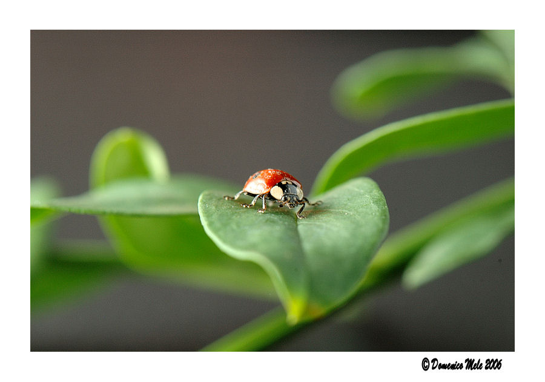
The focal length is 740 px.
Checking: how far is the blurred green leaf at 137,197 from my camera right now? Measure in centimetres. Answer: 6 centimetres.
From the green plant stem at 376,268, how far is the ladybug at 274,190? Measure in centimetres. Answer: 2 centimetres.
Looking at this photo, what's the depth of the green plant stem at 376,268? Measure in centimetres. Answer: 7 centimetres.
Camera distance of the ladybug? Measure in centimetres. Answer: 6 centimetres.
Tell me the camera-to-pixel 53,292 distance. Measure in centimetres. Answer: 9 centimetres.
